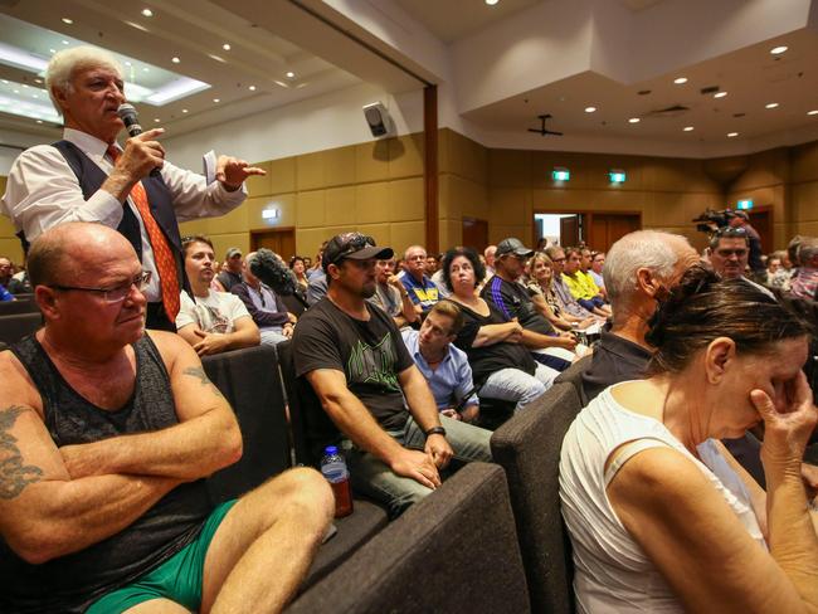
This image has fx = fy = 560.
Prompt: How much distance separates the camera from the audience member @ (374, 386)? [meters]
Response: 1.619 meters

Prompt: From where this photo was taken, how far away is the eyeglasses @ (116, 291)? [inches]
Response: 39.1 inches

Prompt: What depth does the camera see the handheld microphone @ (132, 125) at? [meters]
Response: 1.291 meters

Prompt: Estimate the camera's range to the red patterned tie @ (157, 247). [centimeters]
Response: 133.6 centimeters

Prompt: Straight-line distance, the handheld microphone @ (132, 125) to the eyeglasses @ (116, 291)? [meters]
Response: 0.508 meters

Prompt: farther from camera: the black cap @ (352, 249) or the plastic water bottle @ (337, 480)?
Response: the black cap

